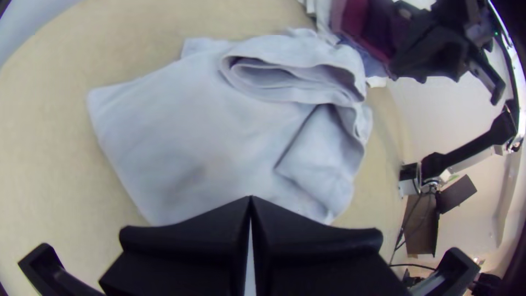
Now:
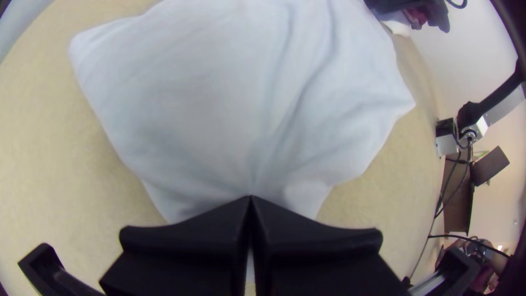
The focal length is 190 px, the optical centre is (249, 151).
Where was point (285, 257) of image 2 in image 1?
on the gripper
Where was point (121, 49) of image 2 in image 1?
[133, 128]
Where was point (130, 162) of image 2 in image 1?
hidden
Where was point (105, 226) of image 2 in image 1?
hidden
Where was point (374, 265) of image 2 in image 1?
on the gripper
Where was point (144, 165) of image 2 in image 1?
hidden
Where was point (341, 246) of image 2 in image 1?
on the gripper
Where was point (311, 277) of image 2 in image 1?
on the gripper
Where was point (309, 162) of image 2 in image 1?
hidden
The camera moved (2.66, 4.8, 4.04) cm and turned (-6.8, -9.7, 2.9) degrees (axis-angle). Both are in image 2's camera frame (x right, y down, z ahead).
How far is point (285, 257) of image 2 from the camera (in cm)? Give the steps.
Same point in image 1: it moves with the camera, so can't triangulate
Depth by eye ≈ 3.7 cm
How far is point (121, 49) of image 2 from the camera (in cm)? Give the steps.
Same point in image 1: (133, 128)
Lens distortion: too large to triangulate
Depth by eye ≈ 10.6 cm
